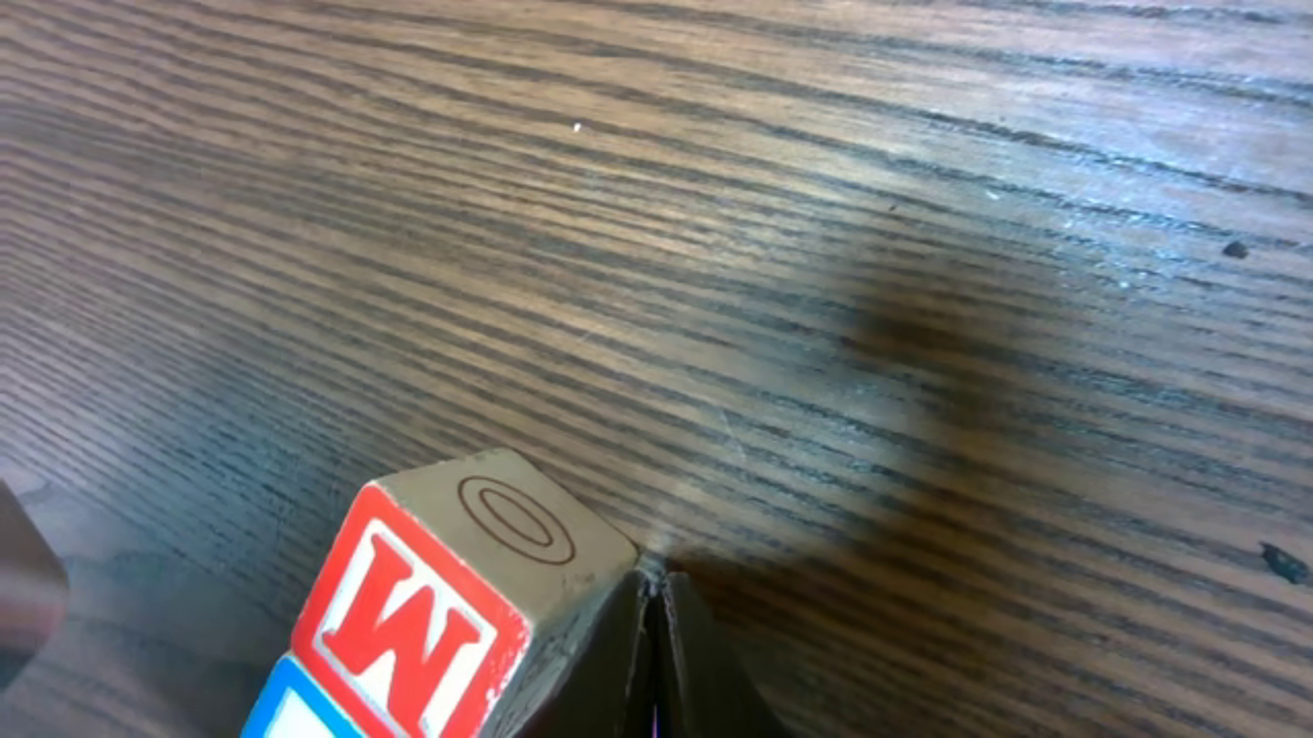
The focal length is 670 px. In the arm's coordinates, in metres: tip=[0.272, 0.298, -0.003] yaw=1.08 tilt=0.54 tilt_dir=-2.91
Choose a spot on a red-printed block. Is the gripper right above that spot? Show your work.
Red-printed block: pixel (472, 556)
Going straight down, the gripper lands at: (666, 593)
Gap right in the picture ≈ -0.016 m
Gap up in the picture ≈ 0.012 m
Picture right, in the arm's axes = (cos(yaw), sin(yaw)) = (cos(1.08), sin(1.08)) = (0.471, 0.882)
Picture up, in the arm's axes = (-sin(yaw), cos(yaw)) = (-0.882, 0.471)
Move = gap right · picture right + gap up · picture up = -0.016 · (0.471, 0.882) + 0.012 · (-0.882, 0.471) = (-0.018, -0.008) m
Goal = tip + move = (0.272, 0.298) + (-0.018, -0.008) = (0.254, 0.290) m
Length of the move = √((-0.018)² + (-0.008)²) = 0.01970 m
Lined up (within 0.02 m)? 0.01970 < 0.02, so yes
